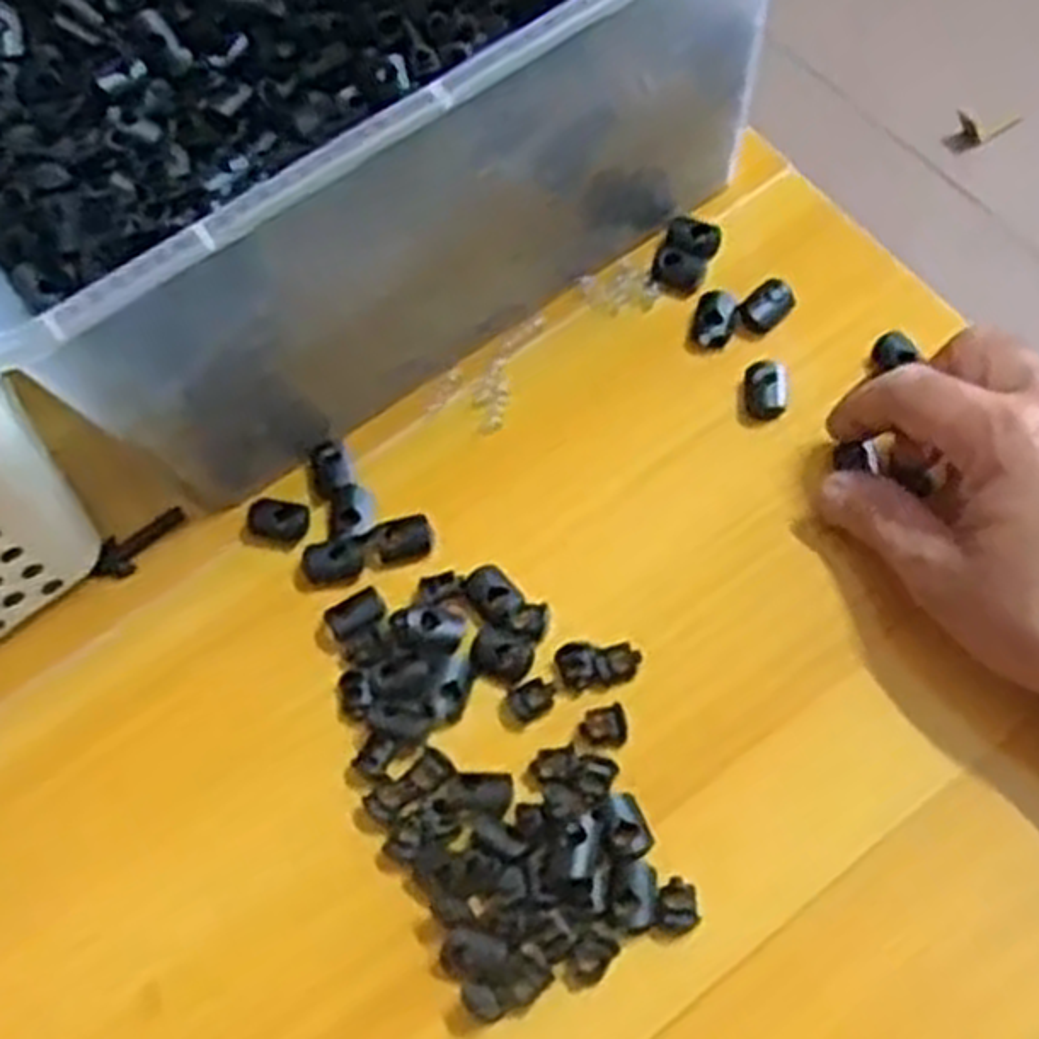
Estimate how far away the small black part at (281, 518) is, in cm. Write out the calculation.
Edges: (245, 521), (310, 521)
True size ~ 2.3 cm
Size in the image = 310 - 245 = 65 px
Focal length ~ 1360 px
Depth = focal length * true size / size in the image = 1360 * 2.3 / 65 = 48.1 cm
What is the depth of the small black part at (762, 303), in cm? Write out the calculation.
Edges: (744, 329), (789, 284)
True size ~ 2.4 cm
Size in the image = sqrt((789 - 744)**2 + (329 - 284)**2) = 64 px
Depth = focal length * true size / size in the image = 1360 * 2.4 / 64 = 51.0 cm
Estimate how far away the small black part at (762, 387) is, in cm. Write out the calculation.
Edges: (765, 359), (765, 422)
True size ~ 2.3 cm
Size in the image = 422 - 359 = 63 px
Depth = focal length * true size / size in the image = 1360 * 2.3 / 63 = 49.7 cm
